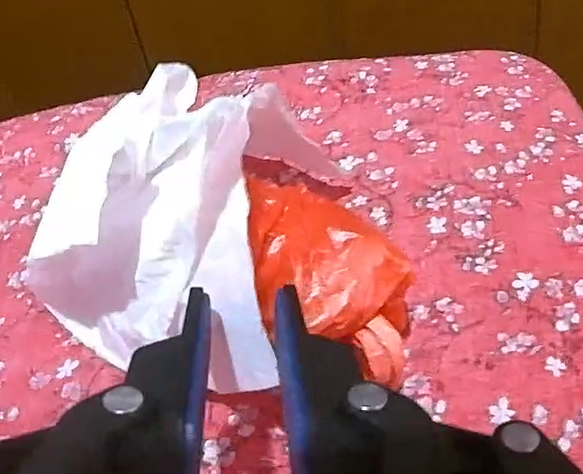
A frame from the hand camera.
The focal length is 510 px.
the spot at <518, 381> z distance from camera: 16 cm
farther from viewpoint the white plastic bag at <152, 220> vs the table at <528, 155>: the table
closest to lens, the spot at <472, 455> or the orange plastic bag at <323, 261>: the spot at <472, 455>
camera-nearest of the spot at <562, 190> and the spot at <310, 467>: the spot at <310, 467>
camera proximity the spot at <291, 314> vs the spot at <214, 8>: the spot at <291, 314>
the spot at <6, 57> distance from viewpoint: 93 cm
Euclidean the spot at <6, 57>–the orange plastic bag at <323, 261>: 109 cm
